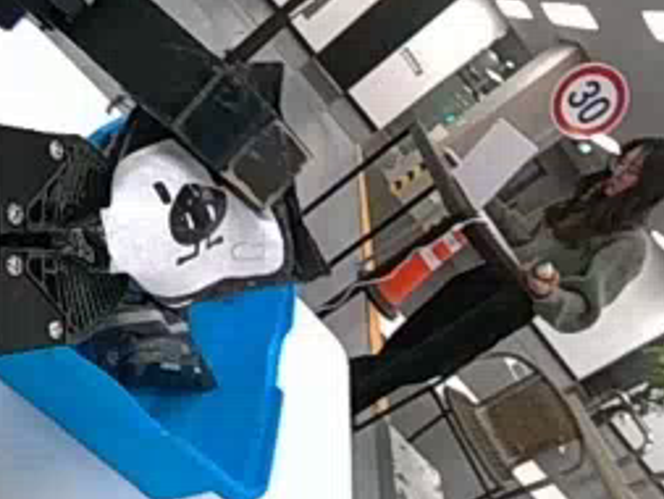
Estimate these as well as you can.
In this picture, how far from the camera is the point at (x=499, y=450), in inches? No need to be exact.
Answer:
About 97 inches
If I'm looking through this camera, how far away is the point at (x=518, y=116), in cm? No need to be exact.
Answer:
About 536 centimetres
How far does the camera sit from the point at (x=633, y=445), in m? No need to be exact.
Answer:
About 6.12 metres
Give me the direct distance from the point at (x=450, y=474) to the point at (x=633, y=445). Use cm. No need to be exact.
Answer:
About 415 centimetres
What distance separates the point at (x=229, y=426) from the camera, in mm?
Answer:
About 415 millimetres
